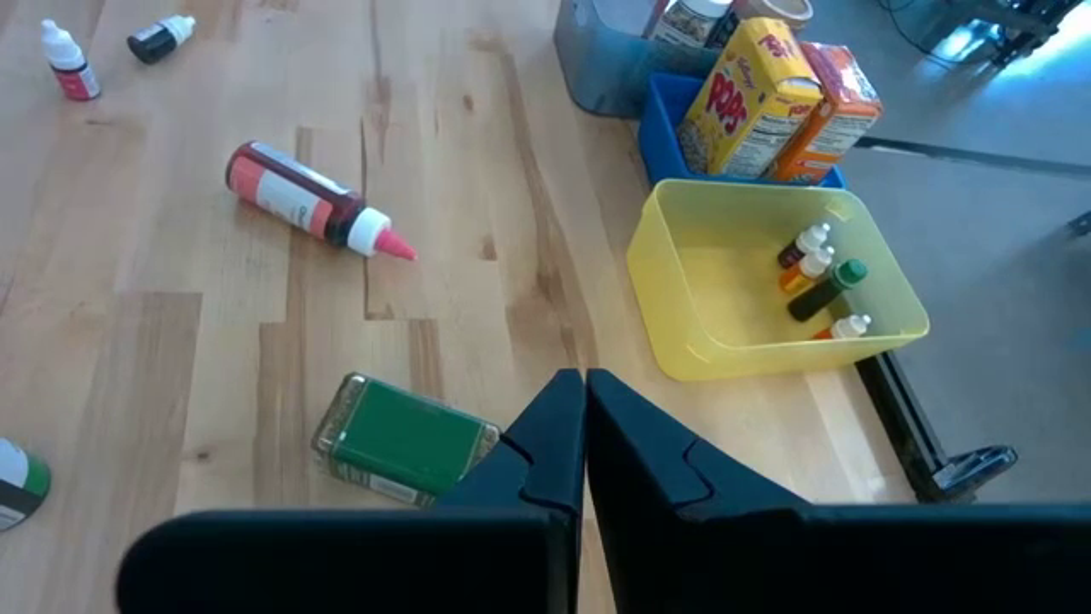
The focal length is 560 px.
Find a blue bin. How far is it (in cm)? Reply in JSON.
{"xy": [669, 127], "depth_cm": 41.4}
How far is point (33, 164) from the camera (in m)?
0.321
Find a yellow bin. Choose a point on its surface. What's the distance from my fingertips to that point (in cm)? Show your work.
Where the fingertips would meet: at (595, 400), depth ≈ 10.9 cm
Yellow bin: at (682, 290), depth ≈ 33.1 cm
Forward = object depth - fingertip depth = 33.1 - 10.9 = 22.2 cm
Right of the fingertips ≈ 7.3 cm
Down from the fingertips ≈ -2.8 cm
Straight-line distance = sqrt(forward^2 + right^2 + down^2) = sqrt(22.2^2 + 7.3^2 + (-2.8)^2) = 23.5 cm
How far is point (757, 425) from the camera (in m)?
0.371
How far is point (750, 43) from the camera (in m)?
0.386
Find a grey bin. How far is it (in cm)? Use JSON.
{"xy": [588, 70], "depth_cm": 45.6}
